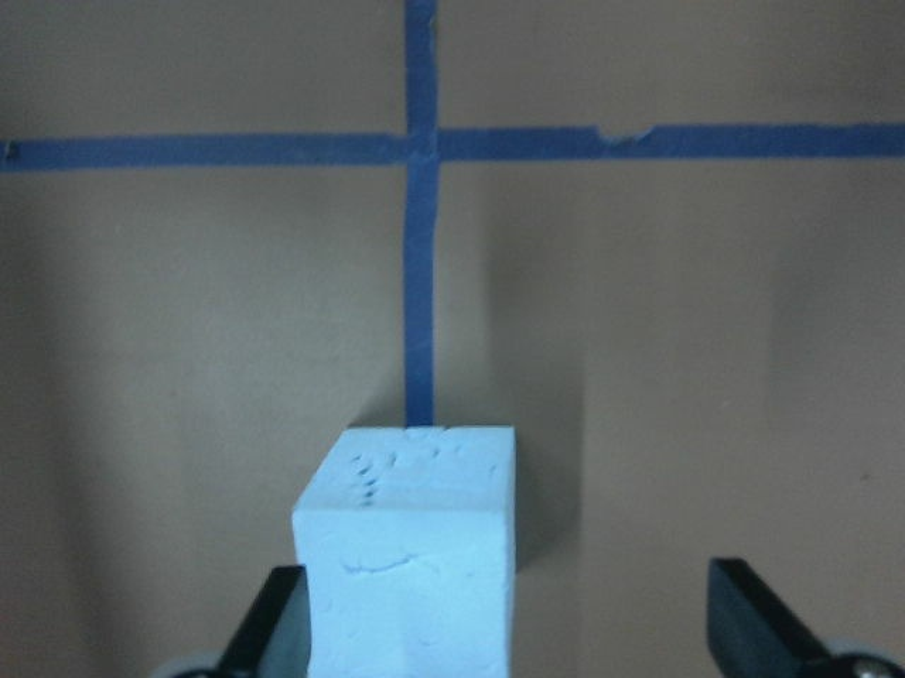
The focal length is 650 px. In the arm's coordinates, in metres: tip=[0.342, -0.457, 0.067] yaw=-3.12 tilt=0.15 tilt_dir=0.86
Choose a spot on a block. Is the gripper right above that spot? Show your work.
Block: at (403, 526)
Spot straight below the gripper: (506, 558)
Gap right in the picture ≈ -0.027 m
Gap up in the picture ≈ 0.009 m
Picture right, in the arm's axes = (cos(yaw), sin(yaw)) = (cos(-3.12), sin(-3.12)) = (-1.000, -0.022)
Picture up, in the arm's axes = (-sin(yaw), cos(yaw)) = (0.022, -1.000)
Move = gap right * picture right + gap up * picture up = -0.027 * (-1.000, -0.022) + 0.009 * (0.022, -1.000) = (0.027, -0.008) m
Goal = tip + move = (0.342, -0.457) + (0.027, -0.008) = (0.369, -0.465) m
Length of the move = sqrt(0.027^2 + (-0.008)^2) = 0.028 m
Lined up (within 0.02 m)? 0.028 >= 0.02, so no
